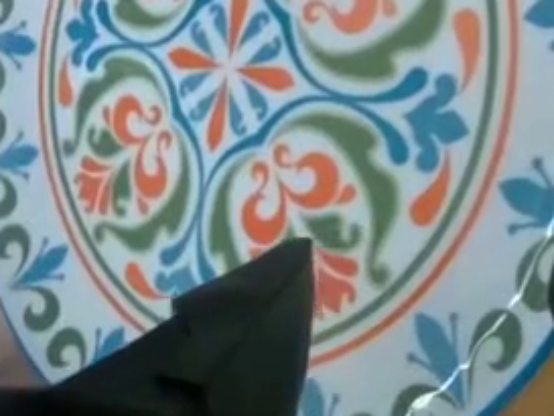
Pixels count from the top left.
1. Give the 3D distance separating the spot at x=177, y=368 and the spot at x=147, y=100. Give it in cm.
14.1 centimetres
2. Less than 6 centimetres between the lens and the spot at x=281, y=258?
nope
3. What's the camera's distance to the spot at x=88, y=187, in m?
0.214 metres
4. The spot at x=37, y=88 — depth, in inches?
8.8 inches
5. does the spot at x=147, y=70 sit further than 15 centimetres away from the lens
yep
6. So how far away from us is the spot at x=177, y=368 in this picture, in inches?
2.7 inches
